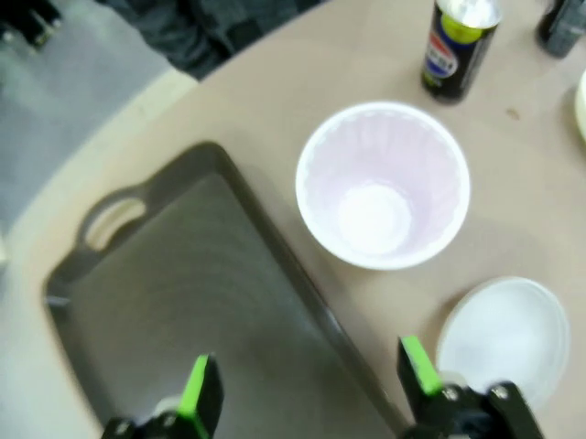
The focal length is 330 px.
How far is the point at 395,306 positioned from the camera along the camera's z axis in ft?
0.838

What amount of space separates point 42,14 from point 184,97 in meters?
2.080

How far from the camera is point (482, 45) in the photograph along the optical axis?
187 mm

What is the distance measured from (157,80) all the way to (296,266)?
1.351 m

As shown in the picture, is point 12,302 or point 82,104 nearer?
point 12,302

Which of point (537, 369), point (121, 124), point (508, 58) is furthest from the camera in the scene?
point (121, 124)

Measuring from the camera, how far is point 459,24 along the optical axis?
0.175 metres

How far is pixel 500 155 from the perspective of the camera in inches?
9.96

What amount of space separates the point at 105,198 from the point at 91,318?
126 mm

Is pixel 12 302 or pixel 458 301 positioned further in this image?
pixel 12 302

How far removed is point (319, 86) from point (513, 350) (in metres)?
0.295

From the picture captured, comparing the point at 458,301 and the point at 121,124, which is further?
the point at 121,124

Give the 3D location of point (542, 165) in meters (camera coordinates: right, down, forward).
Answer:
(0.243, -0.057, 0.244)

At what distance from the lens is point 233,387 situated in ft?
0.885

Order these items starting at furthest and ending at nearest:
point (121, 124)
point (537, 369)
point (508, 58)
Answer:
1. point (121, 124)
2. point (508, 58)
3. point (537, 369)

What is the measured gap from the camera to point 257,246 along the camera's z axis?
0.285 metres

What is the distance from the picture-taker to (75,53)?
141.0 cm

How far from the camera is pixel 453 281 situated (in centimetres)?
24.7

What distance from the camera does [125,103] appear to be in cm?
128.2

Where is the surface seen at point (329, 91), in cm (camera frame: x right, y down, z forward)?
(4.1, -12.8, 29.6)

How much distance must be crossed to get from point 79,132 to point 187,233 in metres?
1.396

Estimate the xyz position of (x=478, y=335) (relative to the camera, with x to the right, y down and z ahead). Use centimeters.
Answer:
(15.2, 8.5, 22.1)
